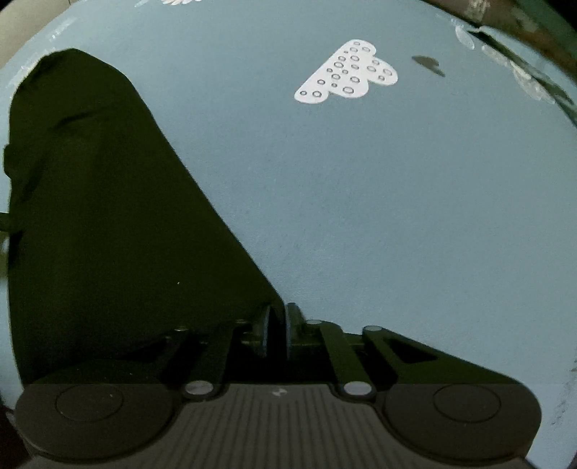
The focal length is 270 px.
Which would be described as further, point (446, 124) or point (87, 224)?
point (446, 124)

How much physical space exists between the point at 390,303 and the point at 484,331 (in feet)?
0.293

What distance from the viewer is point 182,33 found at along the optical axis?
26.8 cm

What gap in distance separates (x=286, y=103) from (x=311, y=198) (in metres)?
0.097

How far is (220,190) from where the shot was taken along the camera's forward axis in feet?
0.640

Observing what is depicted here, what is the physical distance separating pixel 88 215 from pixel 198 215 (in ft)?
0.305

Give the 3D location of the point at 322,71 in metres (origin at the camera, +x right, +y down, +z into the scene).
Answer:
(0.042, -0.173, 0.225)

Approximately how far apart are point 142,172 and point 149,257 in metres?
0.065

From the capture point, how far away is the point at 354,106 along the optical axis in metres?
0.211

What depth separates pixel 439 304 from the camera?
0.539 ft

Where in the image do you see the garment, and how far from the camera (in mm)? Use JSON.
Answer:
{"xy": [108, 217], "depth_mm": 162}

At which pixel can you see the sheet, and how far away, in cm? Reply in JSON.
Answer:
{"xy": [397, 217], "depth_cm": 18.3}

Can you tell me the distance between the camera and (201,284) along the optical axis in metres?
0.146

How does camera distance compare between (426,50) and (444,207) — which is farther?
(426,50)

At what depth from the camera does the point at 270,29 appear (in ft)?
0.835

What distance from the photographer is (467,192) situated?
0.607 ft

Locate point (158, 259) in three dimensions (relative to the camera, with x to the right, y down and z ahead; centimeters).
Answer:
(-7.3, 0.9, 14.9)

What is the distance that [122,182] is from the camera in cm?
16.9
